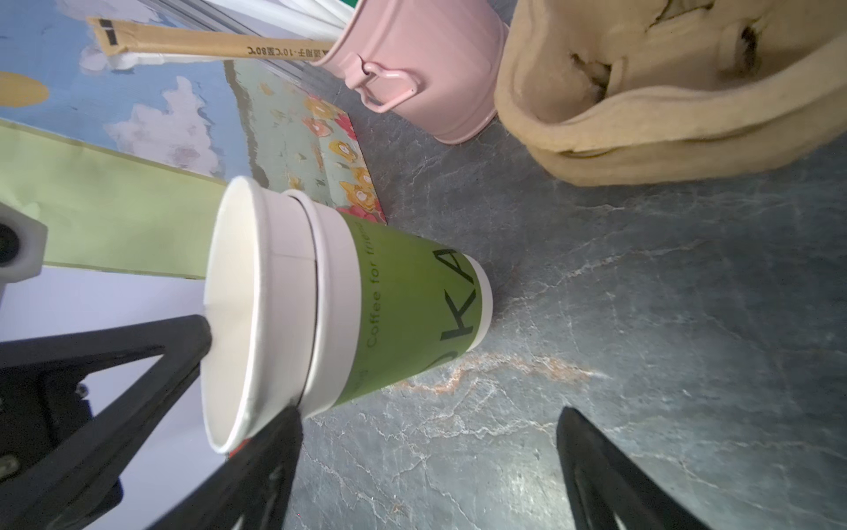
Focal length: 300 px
Operator question: is the green paper cup to the gripper's left in this view? Format: JSON
=> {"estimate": true}
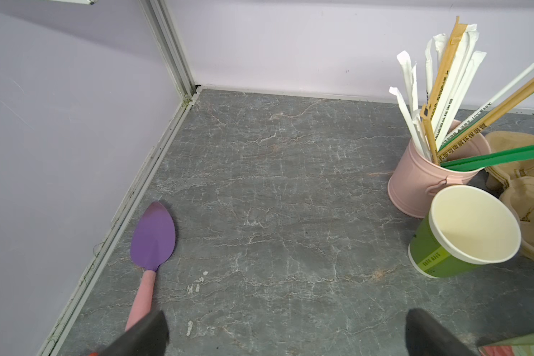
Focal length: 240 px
Operator question: is the green paper cup at pixel column 466, row 235 to the gripper's left in this view? Format: JSON
=> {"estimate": false}
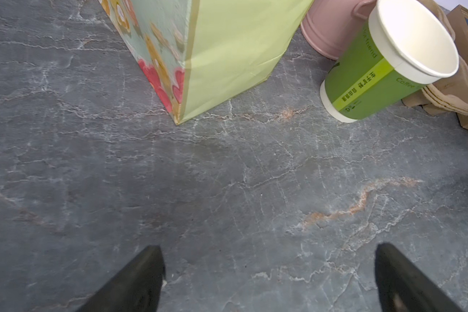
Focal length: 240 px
Operator question: is the green cup to the gripper's left in this view? Format: JSON
=> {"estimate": false}
